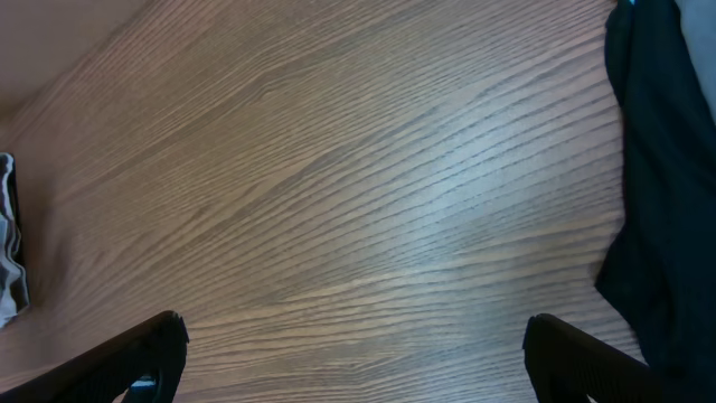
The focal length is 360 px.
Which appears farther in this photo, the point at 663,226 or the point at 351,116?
the point at 351,116

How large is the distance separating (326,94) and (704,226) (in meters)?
0.29

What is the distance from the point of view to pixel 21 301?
20.40 inches

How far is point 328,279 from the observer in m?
0.34

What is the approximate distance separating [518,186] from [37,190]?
62.9cm

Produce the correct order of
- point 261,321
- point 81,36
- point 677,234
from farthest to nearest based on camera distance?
point 81,36, point 261,321, point 677,234

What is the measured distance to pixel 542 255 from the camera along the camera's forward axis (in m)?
0.27

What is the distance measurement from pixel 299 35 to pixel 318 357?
0.31 m

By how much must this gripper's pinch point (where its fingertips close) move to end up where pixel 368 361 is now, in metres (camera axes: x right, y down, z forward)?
(0.013, 0.111, 0.233)

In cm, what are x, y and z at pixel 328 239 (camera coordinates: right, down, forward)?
(-2.5, 3.6, 34.1)

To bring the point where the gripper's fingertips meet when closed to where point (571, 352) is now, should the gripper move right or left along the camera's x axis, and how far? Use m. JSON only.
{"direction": "right", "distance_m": 0.046}

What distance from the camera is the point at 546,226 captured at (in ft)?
0.89

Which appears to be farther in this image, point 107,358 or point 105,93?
point 105,93

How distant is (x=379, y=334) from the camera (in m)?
0.32

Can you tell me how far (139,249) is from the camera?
0.44m

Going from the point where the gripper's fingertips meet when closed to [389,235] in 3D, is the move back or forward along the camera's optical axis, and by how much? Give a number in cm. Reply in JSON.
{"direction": "forward", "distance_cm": 22.3}

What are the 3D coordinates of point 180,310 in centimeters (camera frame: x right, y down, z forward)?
(-19.9, 12.7, 41.4)

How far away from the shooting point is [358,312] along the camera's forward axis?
1.084 feet

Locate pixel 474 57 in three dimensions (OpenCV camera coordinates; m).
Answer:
(0.096, -0.113, 0.288)

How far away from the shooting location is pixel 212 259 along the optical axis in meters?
0.40

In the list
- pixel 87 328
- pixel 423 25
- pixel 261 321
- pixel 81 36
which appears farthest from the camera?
pixel 87 328

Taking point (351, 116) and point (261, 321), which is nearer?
point (351, 116)

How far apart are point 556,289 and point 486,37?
201 mm

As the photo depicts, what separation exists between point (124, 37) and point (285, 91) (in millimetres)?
249

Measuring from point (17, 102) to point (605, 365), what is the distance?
2.379ft

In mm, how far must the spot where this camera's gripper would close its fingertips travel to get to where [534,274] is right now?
227

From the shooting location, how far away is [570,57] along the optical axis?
0.26 metres
